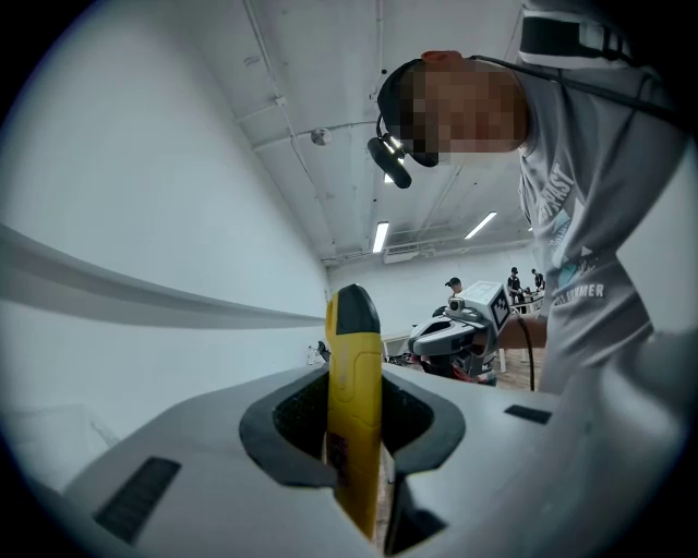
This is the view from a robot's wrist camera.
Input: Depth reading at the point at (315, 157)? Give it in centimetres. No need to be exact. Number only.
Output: 169
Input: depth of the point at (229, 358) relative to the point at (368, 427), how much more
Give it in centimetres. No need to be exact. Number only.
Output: 73
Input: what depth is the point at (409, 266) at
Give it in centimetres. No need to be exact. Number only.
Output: 458
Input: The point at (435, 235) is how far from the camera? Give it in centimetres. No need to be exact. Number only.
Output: 420
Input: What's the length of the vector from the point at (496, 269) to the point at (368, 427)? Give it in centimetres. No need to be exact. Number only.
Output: 644
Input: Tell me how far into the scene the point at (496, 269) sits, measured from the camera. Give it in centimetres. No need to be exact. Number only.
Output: 434
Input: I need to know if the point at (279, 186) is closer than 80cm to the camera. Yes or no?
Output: no
